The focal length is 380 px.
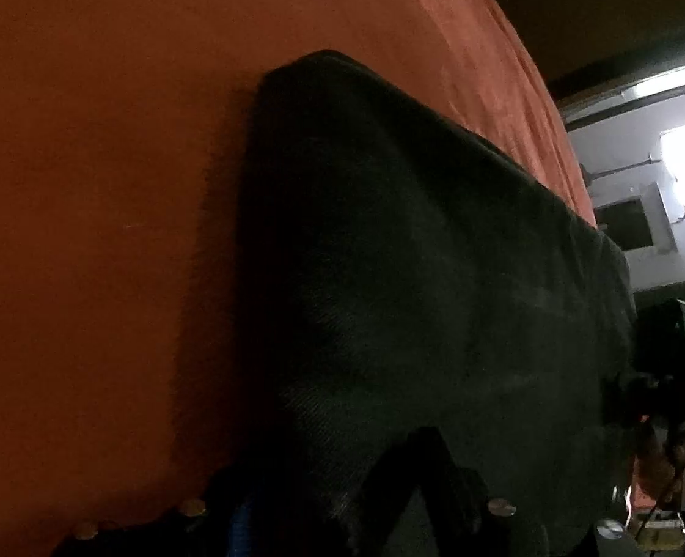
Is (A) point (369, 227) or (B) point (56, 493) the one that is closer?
(B) point (56, 493)

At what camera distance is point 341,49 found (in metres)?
0.178

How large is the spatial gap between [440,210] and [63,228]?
14.5 cm

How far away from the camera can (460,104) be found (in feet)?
0.818

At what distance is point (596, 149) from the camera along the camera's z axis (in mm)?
1936

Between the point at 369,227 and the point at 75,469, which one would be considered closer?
the point at 75,469

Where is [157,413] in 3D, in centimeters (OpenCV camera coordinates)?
(-5.4, 3.7, 9.5)

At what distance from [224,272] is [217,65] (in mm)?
86

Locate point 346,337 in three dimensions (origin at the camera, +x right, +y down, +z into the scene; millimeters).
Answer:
(1, 17, 109)

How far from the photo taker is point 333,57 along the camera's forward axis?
14.4 centimetres

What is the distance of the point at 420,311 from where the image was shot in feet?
0.435

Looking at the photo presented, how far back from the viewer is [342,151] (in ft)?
0.415

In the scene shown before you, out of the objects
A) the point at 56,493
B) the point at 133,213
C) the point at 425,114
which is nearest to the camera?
the point at 56,493

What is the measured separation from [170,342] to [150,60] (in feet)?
0.340

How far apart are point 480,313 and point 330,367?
8.9 cm

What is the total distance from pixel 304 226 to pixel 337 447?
6.6 cm

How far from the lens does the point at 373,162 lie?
0.433 feet

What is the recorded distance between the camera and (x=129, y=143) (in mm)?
102

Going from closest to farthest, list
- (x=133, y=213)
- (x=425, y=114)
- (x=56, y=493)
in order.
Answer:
(x=56, y=493) < (x=133, y=213) < (x=425, y=114)

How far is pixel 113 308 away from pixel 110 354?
1.3 centimetres

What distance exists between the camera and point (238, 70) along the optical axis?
0.134 m

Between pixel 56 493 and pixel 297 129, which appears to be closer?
pixel 56 493

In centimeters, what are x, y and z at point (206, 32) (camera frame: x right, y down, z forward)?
(-5.6, -10.5, 12.6)
